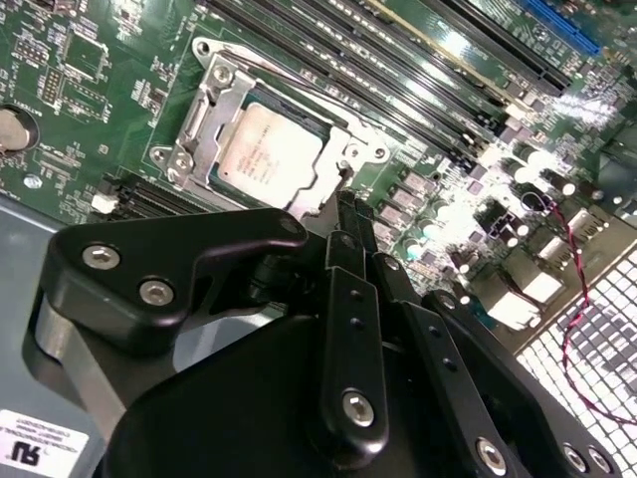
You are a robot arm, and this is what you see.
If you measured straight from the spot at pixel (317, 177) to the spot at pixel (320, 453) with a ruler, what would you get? 14.6 cm
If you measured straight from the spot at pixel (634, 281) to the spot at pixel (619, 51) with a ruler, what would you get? 10.3 cm
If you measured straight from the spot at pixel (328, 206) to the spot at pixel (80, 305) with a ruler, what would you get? 10.5 cm
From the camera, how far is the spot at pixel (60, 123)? 18.9 cm
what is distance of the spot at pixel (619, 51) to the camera 17.4 cm
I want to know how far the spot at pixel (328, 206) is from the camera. 15.9 cm
